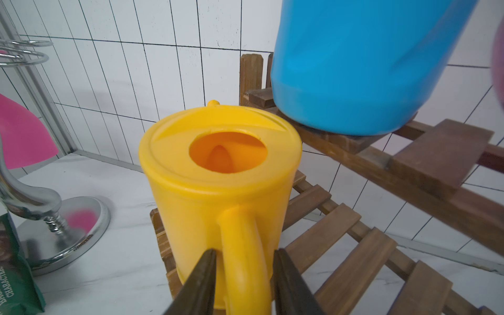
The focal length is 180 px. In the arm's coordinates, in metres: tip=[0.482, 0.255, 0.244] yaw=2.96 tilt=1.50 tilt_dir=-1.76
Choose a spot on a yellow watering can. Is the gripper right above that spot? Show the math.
Yellow watering can: at (218, 194)
Spot straight below the gripper: (245, 258)
Offset right in the image ≈ -0.012 m
Offset up in the image ≈ 0.000 m
Image right, in the arm's axes = (cos(yaw), sin(yaw)) = (cos(2.96), sin(2.96)) = (-0.984, 0.181)
Image up, in the arm's axes = (-sin(yaw), cos(yaw)) = (-0.181, -0.984)
Move = offset right · image right + offset up · image up = -0.012 · (-0.984, 0.181) + 0.000 · (-0.181, -0.984) = (0.012, -0.002) m
Target = tip + move = (0.482, 0.255) + (0.012, -0.002) = (0.494, 0.253) m
Distance to move = √(0.012² + (-0.002)²) = 0.012 m
Lined up (within 0.02 m)? 0.012 < 0.02, so yes
